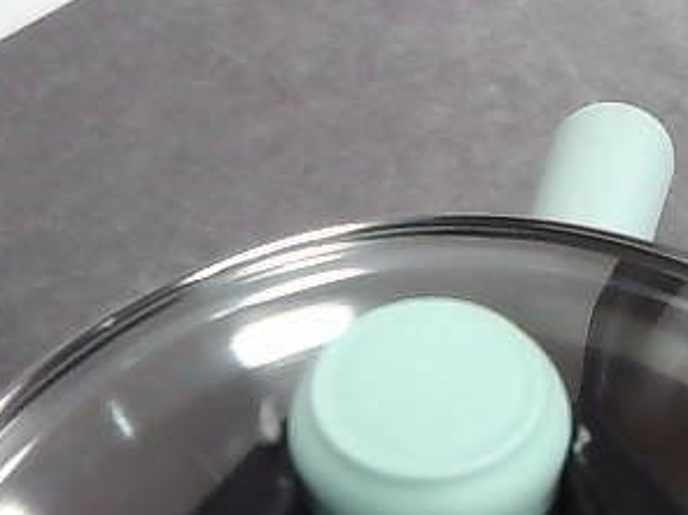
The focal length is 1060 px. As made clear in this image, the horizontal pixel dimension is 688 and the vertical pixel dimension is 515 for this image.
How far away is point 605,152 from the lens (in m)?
0.242

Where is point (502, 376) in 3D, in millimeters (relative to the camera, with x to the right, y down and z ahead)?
(16, 12, 108)

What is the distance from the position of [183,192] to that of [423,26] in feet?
0.536

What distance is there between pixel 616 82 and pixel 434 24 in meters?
0.103

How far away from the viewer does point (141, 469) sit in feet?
0.556

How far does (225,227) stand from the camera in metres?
0.429

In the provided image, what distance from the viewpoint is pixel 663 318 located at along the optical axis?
16.9cm

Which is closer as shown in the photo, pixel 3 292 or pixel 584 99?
pixel 3 292

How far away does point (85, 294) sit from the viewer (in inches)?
16.01

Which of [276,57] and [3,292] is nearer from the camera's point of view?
[3,292]

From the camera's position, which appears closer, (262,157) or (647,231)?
(647,231)

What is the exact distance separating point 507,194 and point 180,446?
279 millimetres

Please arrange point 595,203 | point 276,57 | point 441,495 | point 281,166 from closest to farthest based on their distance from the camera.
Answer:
1. point 441,495
2. point 595,203
3. point 281,166
4. point 276,57

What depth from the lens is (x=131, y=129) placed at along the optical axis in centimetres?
48.5

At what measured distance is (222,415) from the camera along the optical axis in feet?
0.573

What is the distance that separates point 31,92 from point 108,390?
374 millimetres

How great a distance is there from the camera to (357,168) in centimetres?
45.1

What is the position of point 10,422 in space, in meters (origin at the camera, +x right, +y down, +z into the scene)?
(-0.050, 0.025, 0.167)

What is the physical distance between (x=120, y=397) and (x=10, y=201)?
30.3 centimetres

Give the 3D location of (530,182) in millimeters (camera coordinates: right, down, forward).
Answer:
(78, -31, 435)

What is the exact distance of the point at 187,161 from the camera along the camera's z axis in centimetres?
46.4

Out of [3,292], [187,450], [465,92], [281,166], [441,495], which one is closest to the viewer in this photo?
[441,495]
